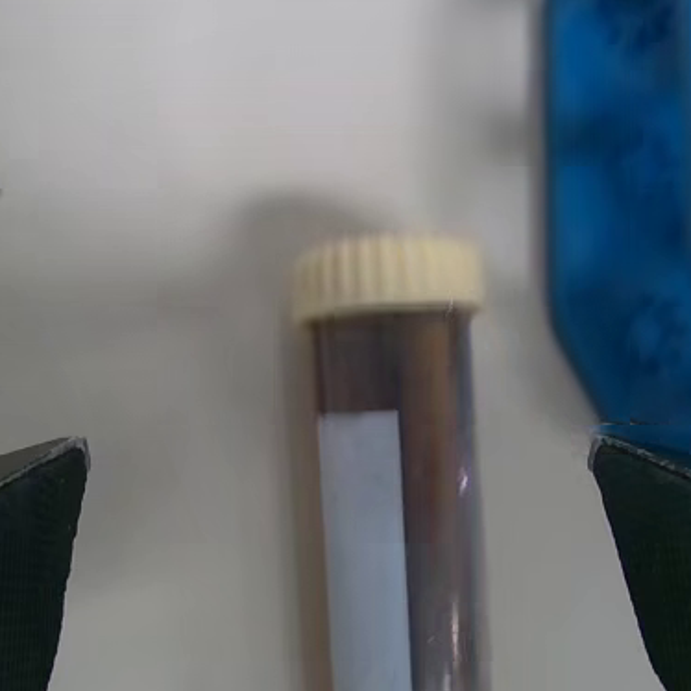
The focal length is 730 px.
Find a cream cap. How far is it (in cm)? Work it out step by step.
Pixel: (388, 278)
Opposite edges: (294, 282), (480, 269)
Span in the image = sqrt((480 - 294)^2 + (282 - 269)^2) = 186 px
Physical span: about 3.5 cm
Depth = focal length * physical span / span in the image = 730 * 3.5 / 186 = 13.7 cm
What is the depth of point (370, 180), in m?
0.158
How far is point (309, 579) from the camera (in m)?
0.150
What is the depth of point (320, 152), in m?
0.155
